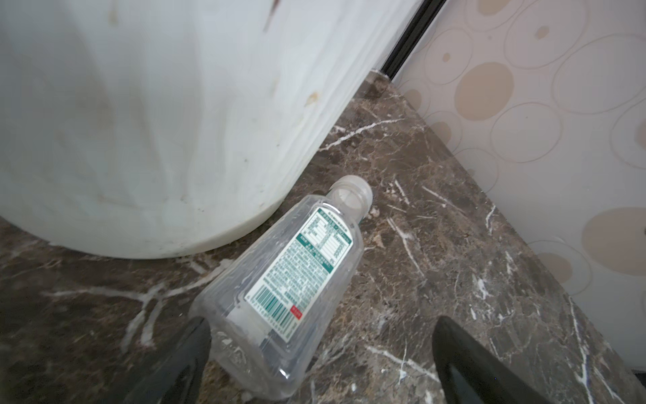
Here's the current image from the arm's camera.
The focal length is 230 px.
Prompt: Forward gap along the gripper's axis between gripper tips and the bottle near x=267, y=306 in cm?
Response: 0.9 centimetres

Prompt: Which side of the fingers is the bottle near x=267, y=306 on, and how far over in cm?
Response: Left 2.2 centimetres

